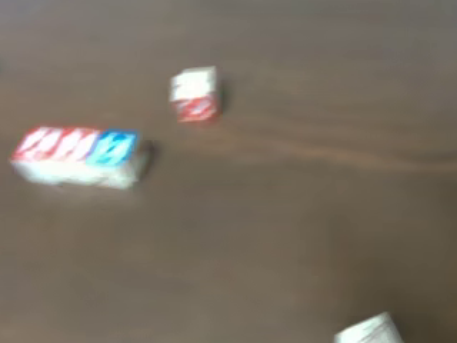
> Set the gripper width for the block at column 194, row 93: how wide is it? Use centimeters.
4.1 centimeters
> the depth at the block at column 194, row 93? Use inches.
15.3 inches
